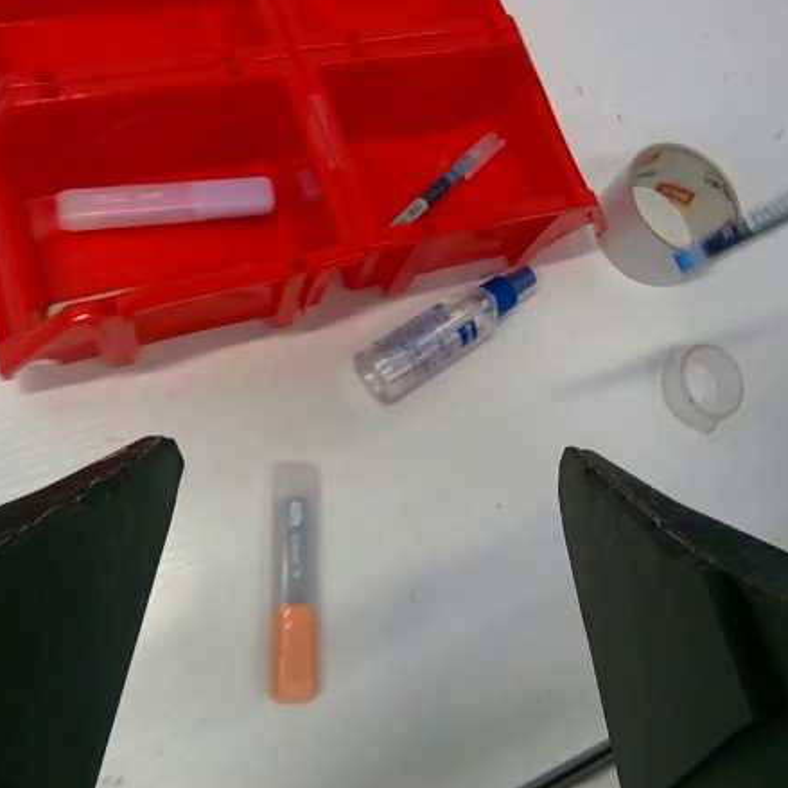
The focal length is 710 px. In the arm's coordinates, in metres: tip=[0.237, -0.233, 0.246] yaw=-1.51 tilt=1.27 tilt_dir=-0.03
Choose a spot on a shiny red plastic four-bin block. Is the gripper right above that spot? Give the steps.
Shiny red plastic four-bin block: at (334, 69)
Going straight down, the gripper lands at: (248, 570)
Offset right in the image ≈ 0.016 m
Offset up in the image ≈ 0.257 m
Image right, in the arm's axes = (cos(yaw), sin(yaw)) = (cos(-1.51), sin(-1.51)) = (0.061, -0.998)
Image up, in the arm's axes = (-sin(yaw), cos(yaw)) = (0.998, 0.061)
Move = offset right · image right + offset up · image up = 0.016 · (0.061, -0.998) + 0.257 · (0.998, 0.061) = (0.257, 0.000) m
New position = tip + move = (0.237, -0.233) + (0.257, 0.000) = (0.494, -0.233) m
Length of the move = √(0.257² + 0.000²) = 0.257 m
Lined up (within 0.02 m)? 0.257 ≥ 0.02, so no
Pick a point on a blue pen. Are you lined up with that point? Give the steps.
Blue pen: at (490, 144)
Going straight down, the gripper lands at: (248, 570)
Offset right in the image ≈ 0.134 m
Offset up in the image ≈ 0.282 m
Image right, in the arm's axes = (cos(yaw), sin(yaw)) = (cos(-1.51), sin(-1.51)) = (0.061, -0.998)
Image up, in the arm's axes = (-sin(yaw), cos(yaw)) = (0.998, 0.061)
Move = offset right · image right + offset up · image up = 0.134 · (0.061, -0.998) + 0.282 · (0.998, 0.061) = (0.290, -0.117) m
New position = tip + move = (0.237, -0.233) + (0.290, -0.117) = (0.527, -0.350) m
Length of the move = √(0.290² + (-0.117)²) = 0.313 m
Lined up (within 0.02 m)? 0.313 ≥ 0.02, so no
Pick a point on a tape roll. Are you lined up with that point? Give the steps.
Tape roll: at (674, 198)
Going straight down, the gripper lands at: (248, 570)
Offset right in the image ≈ 0.280 m
Offset up in the image ≈ 0.272 m
Image right, in the arm's axes = (cos(yaw), sin(yaw)) = (cos(-1.51), sin(-1.51)) = (0.061, -0.998)
Image up, in the arm's axes = (-sin(yaw), cos(yaw)) = (0.998, 0.061)
Move = offset right · image right + offset up · image up = 0.280 · (0.061, -0.998) + 0.272 · (0.998, 0.061) = (0.289, -0.263) m
New position = tip + move = (0.237, -0.233) + (0.289, -0.263) = (0.526, -0.496) m
Length of the move = √(0.289² + (-0.263)²) = 0.391 m
Lined up (within 0.02 m)? 0.391 ≥ 0.02, so no
